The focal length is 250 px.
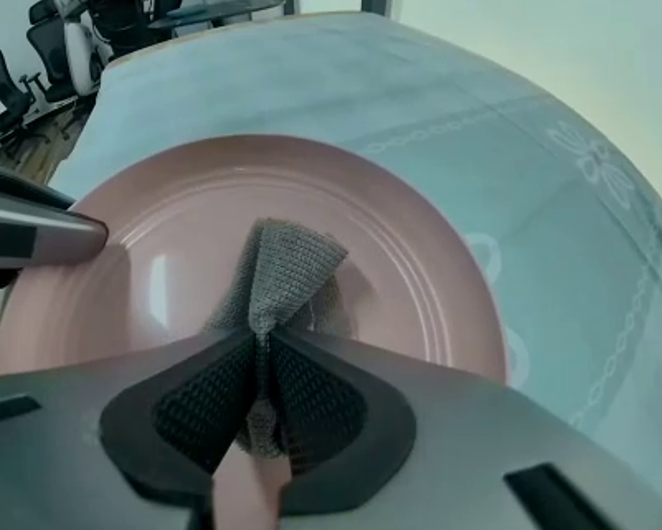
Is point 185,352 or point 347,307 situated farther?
point 347,307

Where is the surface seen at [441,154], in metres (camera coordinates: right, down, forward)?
(0.105, -0.095, 0.215)

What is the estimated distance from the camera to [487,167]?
21.4 cm

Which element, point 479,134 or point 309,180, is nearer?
point 309,180

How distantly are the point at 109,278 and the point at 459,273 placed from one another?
0.208m

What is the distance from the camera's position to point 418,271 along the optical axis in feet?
0.475

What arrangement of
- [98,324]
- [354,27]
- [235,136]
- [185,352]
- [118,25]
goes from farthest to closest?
[118,25] → [354,27] → [235,136] → [98,324] → [185,352]

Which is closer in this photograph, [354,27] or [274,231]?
[274,231]

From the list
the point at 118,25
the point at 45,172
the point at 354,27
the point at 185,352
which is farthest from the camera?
the point at 45,172

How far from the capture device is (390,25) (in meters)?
0.457

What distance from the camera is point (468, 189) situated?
0.648 ft

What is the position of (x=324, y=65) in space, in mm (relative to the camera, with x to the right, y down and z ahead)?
(6, -283, 292)

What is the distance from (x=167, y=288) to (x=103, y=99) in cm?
37.3

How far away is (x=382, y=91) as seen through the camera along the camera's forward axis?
0.262 meters

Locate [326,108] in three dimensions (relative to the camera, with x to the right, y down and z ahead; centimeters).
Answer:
(0.2, -16.4, 23.4)

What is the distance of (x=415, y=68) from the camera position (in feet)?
1.020

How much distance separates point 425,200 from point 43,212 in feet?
0.712

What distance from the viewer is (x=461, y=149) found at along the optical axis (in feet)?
0.726

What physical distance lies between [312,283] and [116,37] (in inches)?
62.57

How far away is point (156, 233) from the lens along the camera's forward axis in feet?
0.475

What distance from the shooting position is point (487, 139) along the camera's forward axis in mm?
236

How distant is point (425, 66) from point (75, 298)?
505 mm

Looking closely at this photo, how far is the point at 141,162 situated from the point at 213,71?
0.263m
